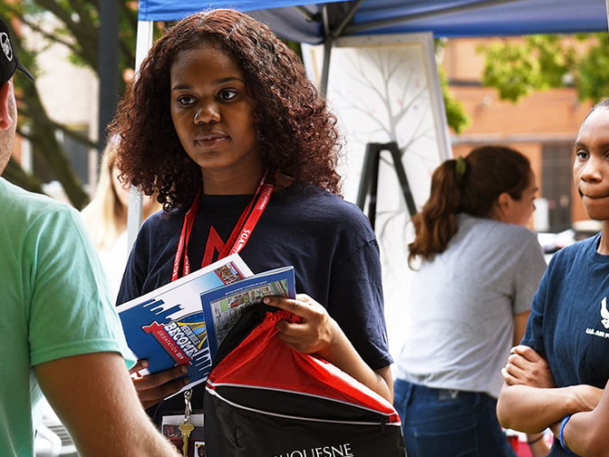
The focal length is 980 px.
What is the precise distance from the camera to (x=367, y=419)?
6.83 ft

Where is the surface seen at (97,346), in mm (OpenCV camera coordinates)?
(-296, 169, 1397)

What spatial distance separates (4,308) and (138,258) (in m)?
1.08

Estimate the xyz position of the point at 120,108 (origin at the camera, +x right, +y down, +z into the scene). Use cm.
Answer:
(-52, -34, 275)

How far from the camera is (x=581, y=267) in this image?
2400 mm

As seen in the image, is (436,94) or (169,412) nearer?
(169,412)

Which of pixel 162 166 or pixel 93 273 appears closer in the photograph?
pixel 93 273

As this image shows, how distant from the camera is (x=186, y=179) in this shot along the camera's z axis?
8.35 ft

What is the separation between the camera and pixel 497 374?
368 cm

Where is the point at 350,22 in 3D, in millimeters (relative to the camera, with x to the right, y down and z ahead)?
(248, -1118, 5357)

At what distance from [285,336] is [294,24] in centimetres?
302

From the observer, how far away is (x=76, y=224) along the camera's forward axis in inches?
57.1

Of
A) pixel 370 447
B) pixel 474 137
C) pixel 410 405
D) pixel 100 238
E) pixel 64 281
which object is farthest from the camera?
pixel 474 137

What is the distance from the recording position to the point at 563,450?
233cm

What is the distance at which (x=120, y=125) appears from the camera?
2694 millimetres

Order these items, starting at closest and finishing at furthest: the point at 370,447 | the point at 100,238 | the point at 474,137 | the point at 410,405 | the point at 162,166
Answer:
the point at 370,447 → the point at 162,166 → the point at 410,405 → the point at 100,238 → the point at 474,137

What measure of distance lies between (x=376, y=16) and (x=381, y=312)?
10.8 feet

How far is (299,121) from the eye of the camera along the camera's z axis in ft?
7.96

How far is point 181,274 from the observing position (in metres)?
2.28

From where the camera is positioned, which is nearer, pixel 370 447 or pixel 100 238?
pixel 370 447

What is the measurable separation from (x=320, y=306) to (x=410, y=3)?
336 centimetres

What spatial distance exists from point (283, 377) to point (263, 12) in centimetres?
258

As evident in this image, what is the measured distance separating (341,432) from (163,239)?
680 mm
